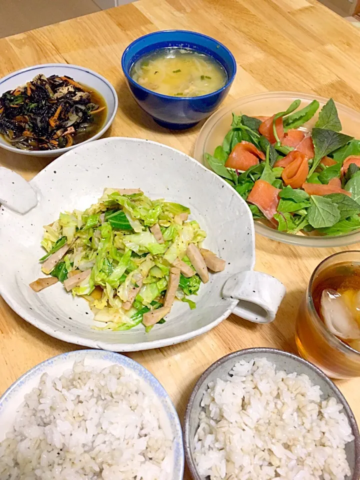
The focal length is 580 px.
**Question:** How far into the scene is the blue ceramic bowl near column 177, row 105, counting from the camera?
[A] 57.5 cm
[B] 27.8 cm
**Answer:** [A]

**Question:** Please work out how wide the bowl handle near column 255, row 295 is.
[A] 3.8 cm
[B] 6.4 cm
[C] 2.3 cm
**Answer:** [A]

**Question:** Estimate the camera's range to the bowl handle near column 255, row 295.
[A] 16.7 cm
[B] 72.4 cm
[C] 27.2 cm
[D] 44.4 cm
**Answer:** [D]

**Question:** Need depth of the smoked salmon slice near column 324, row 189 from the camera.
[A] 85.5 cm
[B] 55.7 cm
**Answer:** [B]

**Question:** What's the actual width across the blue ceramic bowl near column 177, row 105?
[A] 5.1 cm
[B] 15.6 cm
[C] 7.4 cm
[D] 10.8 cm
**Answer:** [D]

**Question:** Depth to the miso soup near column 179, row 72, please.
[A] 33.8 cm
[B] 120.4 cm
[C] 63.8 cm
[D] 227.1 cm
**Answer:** [C]

